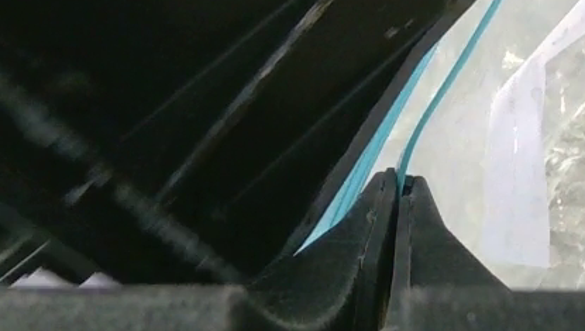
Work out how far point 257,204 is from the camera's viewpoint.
Around 10.4 cm.
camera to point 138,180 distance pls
Maybe 9.3 cm.
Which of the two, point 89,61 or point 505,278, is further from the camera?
Point 505,278 is the farther one.
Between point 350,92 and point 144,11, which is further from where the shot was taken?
Farther: point 350,92
